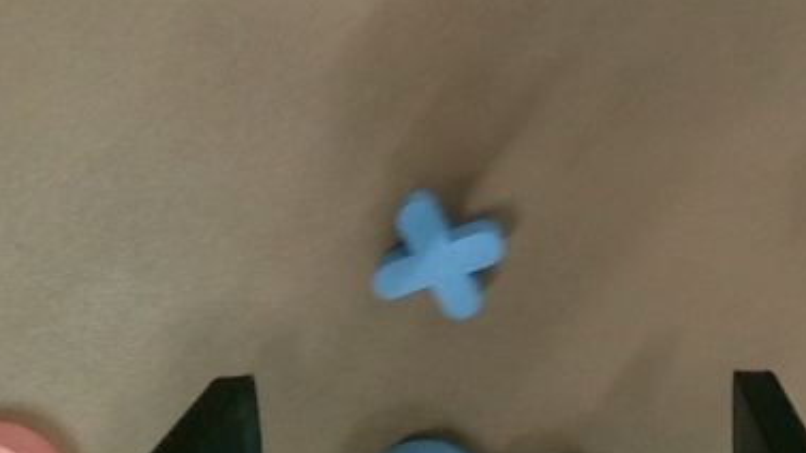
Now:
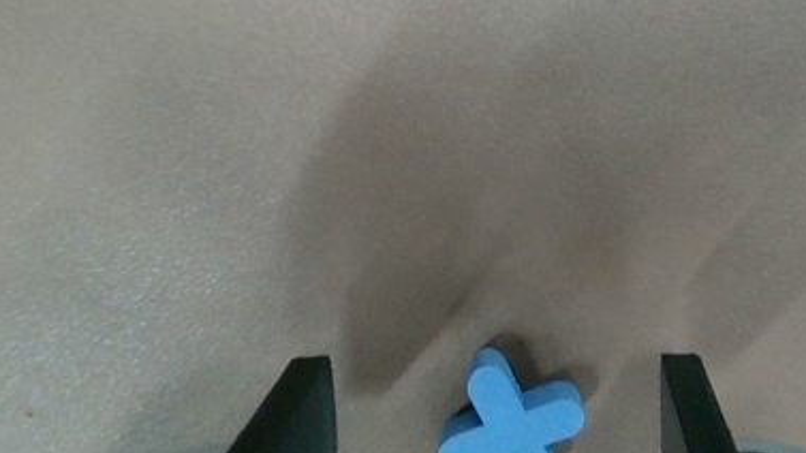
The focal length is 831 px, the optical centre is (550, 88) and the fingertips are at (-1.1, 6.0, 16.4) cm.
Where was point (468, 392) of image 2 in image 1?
[398, 226]
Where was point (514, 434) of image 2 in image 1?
[440, 263]
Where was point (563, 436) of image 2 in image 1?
[483, 265]
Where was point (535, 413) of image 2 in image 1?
[458, 244]
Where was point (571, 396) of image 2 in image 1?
[492, 230]
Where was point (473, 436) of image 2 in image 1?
[404, 265]
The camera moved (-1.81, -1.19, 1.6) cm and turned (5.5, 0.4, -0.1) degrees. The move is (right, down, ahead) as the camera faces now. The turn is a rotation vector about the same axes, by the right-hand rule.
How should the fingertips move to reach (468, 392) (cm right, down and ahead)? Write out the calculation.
Match in image 1: (398, 226)
Lens distortion: small
Without the rotation = (398, 226) rotated by (-5.5, -0.4, 0.1) degrees = (388, 310)
Disparity in y = 310 - 392 = -82 px
Pixels from centre = 310 - 88 = 222 px
Depth = (focal length * move down - pixels from centre * move ahead) / disparity = (831 * (-1.19) - 222 * 1.6) / (-82) = (-988.89 - 355.2) / (-82) = -1344.09 / (-82) = 16.4 cm
Right of the camera = (x - centre x) * depth / focal length = (468 - 550) * 16.4 / 831 = -1.6 cm
Down from the camera = (y - centre y) * depth / focal length = (392 - 88) * 16.4 / 831 = 6.0 cm
From the fingertips = (right, down, depth) - fingertips = (-1.6, 6.0, 16.4) - (-1.1, 6.0, 16.4) = (-0.5, 0.0, 0.0) cm
Is that point where the fingertips would close? yes
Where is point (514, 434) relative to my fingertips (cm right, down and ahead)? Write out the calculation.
Match in image 1: (440, 263)
Lens distortion: small
Without the rotation = (440, 263) rotated by (-5.5, -0.4, 0.1) degrees = (431, 348)
Disparity in y = 348 - 434 = -86 px
Pixels from centre = 348 - 88 = 260 px
Depth = (focal length * move down - pixels from centre * move ahead) / disparity = (831 * (-1.19) - 260 * 1.6) / (-86) = (-988.89 - 416) / (-86) = -1404.89 / (-86) = 16.3 cm
Right of the camera = (x - centre x) * depth / focal length = (514 - 550) * 16.3 / 831 = -0.7 cm
Down from the camera = (y - centre y) * depth / focal length = (434 - 88) * 16.3 / 831 = 6.8 cm
From the fingertips = (right, down, depth) - fingertips = (-0.7, 6.8, 16.3) - (-1.1, 6.0, 16.4) = (0.4, 0.8, -0.1) cm
Is that point where the fingertips would close? yes
